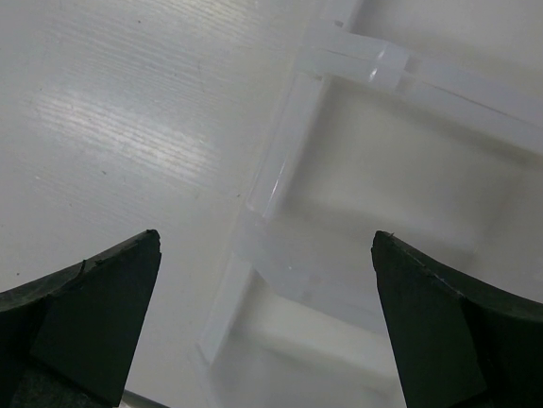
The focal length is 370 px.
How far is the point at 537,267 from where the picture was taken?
About 20.3 cm.
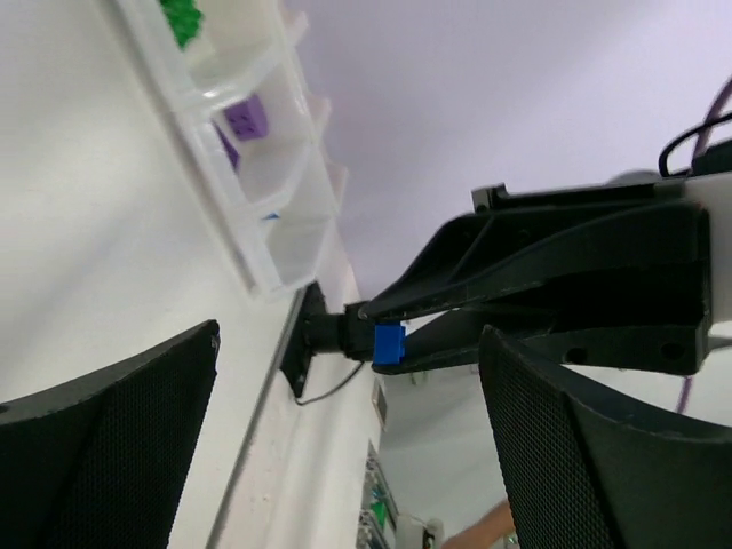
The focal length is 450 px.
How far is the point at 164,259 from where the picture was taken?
About 40.7 cm.
